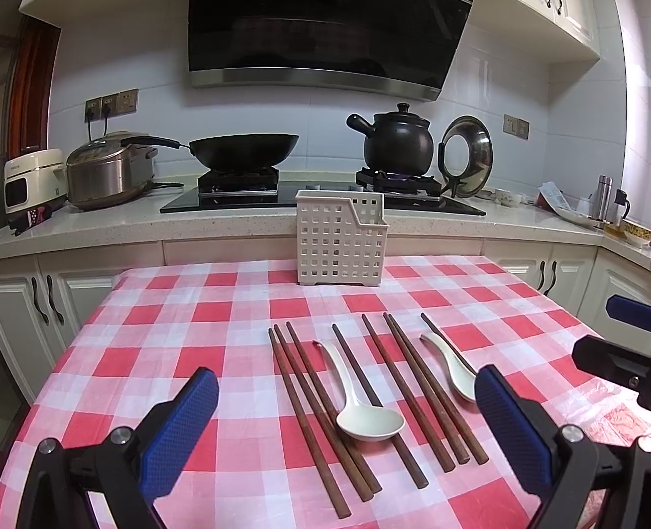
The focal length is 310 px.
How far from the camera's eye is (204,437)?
0.221m

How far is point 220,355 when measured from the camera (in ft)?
1.084

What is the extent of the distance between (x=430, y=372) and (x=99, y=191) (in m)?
0.895

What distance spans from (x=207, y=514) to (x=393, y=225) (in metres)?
0.577

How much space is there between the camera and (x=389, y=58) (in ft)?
2.887

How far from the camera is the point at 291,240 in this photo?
60.8 centimetres

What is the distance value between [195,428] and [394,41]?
112.6 cm

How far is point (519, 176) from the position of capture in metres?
1.287

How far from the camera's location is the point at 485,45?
1019 millimetres

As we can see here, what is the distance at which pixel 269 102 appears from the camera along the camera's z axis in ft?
3.332

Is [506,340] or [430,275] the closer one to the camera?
[506,340]

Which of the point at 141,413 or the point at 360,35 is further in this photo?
the point at 360,35

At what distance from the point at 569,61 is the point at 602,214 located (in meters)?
0.817

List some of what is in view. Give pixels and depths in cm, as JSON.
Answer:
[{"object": "white slotted utensil holder", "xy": [341, 239], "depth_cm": 48.7}, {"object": "red-checked tablecloth", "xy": [157, 334], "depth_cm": 35.8}]

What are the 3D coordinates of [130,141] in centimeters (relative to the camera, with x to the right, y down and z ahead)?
(-53.9, -34.2, 68.3)

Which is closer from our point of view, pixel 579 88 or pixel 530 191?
pixel 579 88

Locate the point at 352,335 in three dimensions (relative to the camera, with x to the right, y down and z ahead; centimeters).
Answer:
(3.3, 8.9, 38.1)

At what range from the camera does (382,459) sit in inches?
8.26
